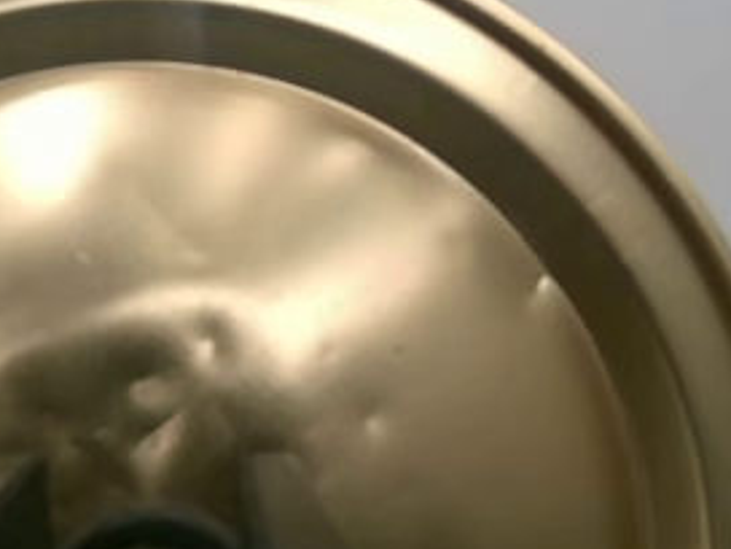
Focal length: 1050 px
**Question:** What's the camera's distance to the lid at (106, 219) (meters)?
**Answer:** 0.141 m, roughly.

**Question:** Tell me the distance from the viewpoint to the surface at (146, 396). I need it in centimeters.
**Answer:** 13.8 cm, roughly.

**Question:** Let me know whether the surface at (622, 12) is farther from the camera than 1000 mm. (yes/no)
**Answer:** no

